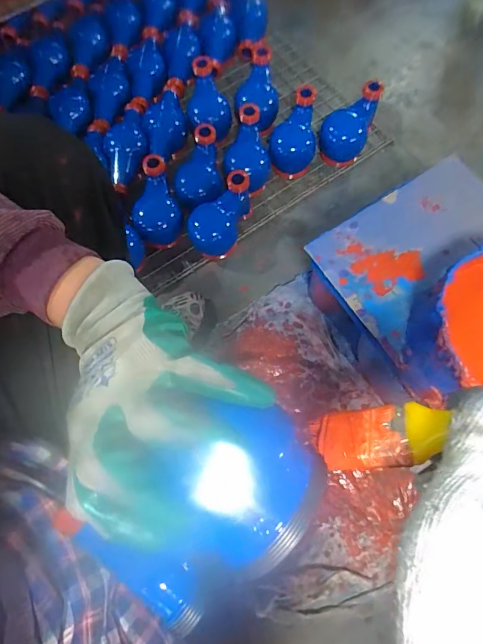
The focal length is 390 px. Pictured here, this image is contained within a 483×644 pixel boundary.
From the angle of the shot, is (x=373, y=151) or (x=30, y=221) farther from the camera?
(x=373, y=151)

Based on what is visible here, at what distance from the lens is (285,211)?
2.675ft

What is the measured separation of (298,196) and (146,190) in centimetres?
30.9

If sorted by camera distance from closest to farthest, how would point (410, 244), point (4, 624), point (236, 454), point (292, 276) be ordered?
point (236, 454) < point (4, 624) < point (410, 244) < point (292, 276)

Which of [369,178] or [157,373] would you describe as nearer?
[157,373]

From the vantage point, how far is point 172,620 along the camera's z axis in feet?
0.790

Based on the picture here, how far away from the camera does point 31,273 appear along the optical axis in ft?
0.842

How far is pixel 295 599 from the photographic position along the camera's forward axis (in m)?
0.566

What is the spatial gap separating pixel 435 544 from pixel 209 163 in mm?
763

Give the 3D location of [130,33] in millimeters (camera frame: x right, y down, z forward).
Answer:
(-275, -711, 972)

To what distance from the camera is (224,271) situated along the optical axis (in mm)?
796

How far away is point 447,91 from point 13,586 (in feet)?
3.577

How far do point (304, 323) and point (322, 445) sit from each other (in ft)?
1.603

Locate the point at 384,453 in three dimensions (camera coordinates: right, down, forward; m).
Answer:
(0.078, 0.071, 0.213)

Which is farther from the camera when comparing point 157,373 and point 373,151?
point 373,151

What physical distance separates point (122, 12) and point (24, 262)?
0.998m

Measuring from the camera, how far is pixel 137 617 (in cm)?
36.4

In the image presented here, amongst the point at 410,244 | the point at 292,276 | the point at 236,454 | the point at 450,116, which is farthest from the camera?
the point at 450,116

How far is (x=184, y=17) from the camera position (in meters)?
0.966

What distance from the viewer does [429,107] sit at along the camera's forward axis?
859 millimetres

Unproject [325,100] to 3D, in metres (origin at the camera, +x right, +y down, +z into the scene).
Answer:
(0.191, -0.502, 0.891)

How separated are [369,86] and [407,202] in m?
0.390

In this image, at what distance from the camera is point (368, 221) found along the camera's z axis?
515 millimetres
